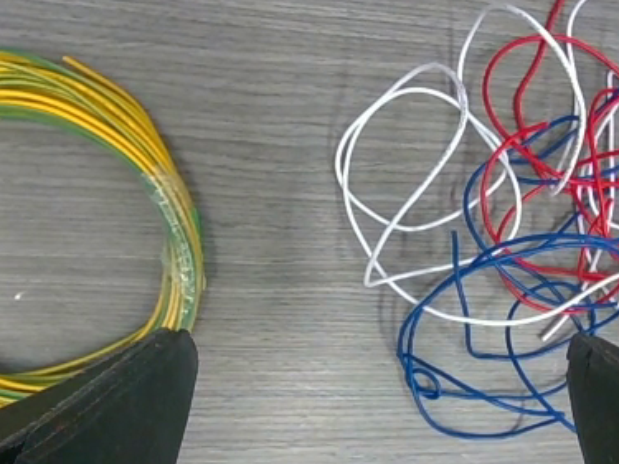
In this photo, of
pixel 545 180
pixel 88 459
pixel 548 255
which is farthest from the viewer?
pixel 548 255

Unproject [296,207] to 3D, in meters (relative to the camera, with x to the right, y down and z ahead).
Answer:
(-0.004, -0.009, 0.250)

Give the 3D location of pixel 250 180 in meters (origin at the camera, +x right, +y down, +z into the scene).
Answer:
(-0.021, -0.019, 0.248)

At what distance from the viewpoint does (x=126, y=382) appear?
0.377 ft

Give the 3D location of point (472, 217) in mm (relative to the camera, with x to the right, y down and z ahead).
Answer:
(66, -6, 257)

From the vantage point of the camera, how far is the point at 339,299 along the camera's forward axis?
0.832 ft

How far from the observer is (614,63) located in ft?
0.84

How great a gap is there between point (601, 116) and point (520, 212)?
53 mm

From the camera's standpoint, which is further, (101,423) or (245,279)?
(245,279)

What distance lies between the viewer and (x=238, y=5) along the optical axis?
0.800 ft

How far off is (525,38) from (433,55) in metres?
0.04

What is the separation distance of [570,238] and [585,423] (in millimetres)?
136

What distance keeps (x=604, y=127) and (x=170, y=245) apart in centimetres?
17.9

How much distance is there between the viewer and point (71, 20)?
240mm

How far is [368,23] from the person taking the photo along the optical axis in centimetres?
24.8

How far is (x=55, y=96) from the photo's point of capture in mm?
230

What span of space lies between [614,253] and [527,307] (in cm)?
4.2

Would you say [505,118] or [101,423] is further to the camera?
[505,118]

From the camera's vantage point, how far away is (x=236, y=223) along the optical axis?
249 mm

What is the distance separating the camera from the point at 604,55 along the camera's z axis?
25.6cm

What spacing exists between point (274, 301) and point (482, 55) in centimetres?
12.6

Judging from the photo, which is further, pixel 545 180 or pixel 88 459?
pixel 545 180

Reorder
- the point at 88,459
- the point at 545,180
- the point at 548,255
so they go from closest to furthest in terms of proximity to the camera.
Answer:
the point at 88,459, the point at 545,180, the point at 548,255
